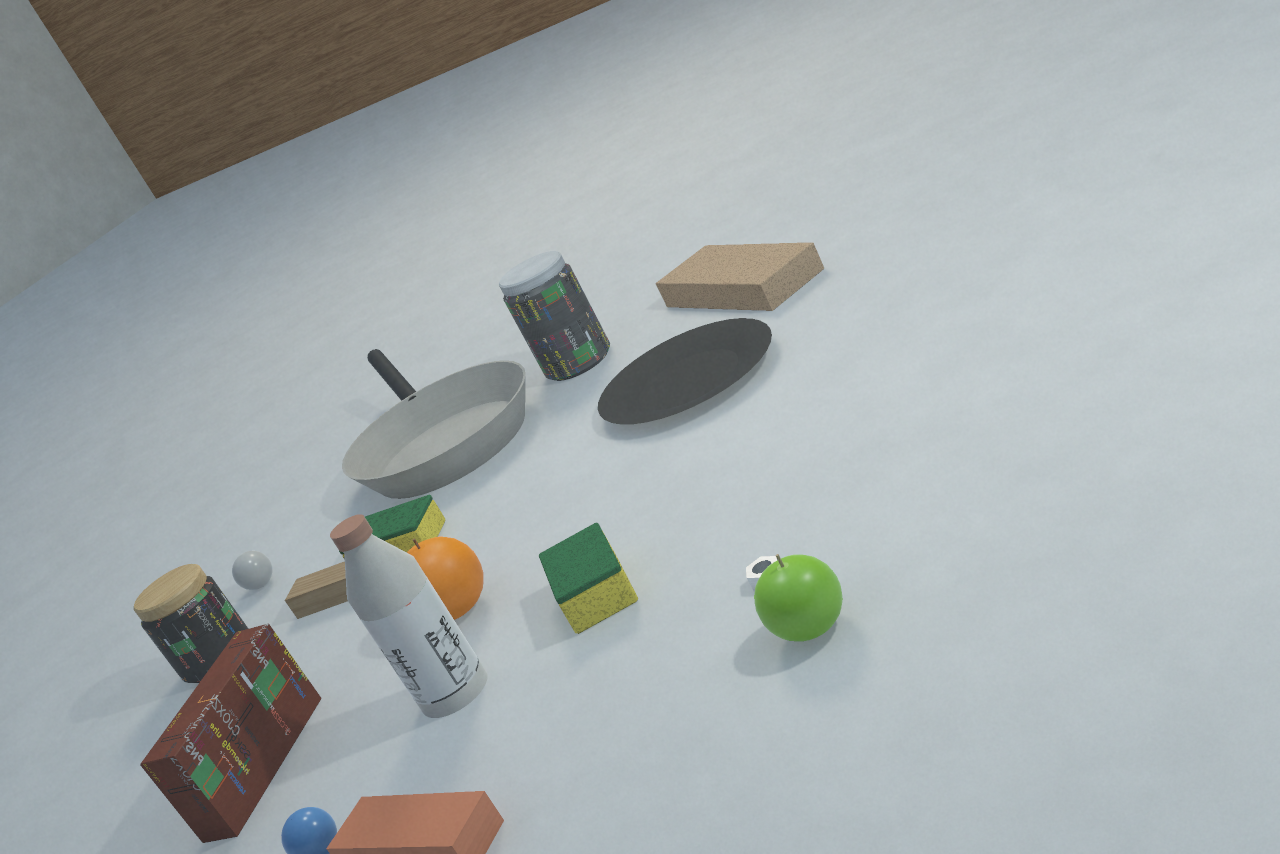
Now find how far the box near <232, 734> is from the jar near <188, 620>. In metres, please. Just the number. 0.25
How far from the camera would you say the box near <232, 734> is in metres? Just the number. 1.08
Compute the depth of point <278, 289> in camera coordinates. In metres, please. Just the number. 2.78
How far is the jar near <188, 620> from me, looking through this camera in metres? Just the number. 1.29
is point <122, 787> behind point <654, 50> depth-wise
Answer yes or no. No
am i right that point <262, 256> is further from camera than point <240, 827>
Answer yes or no. Yes
